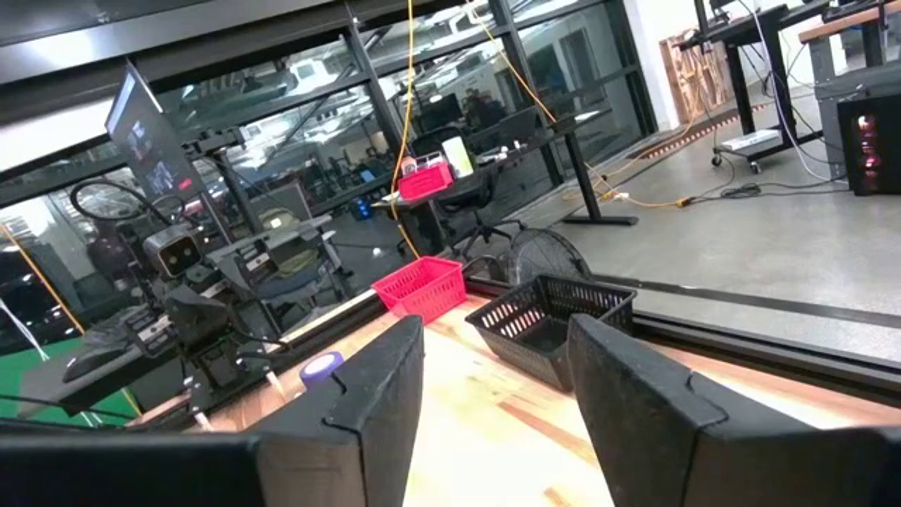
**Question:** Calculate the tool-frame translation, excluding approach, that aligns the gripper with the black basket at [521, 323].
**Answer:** right: 6.2 centimetres, down: 20.5 centimetres

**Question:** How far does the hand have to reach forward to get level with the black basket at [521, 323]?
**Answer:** ~37.1 centimetres

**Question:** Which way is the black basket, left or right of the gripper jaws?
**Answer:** right

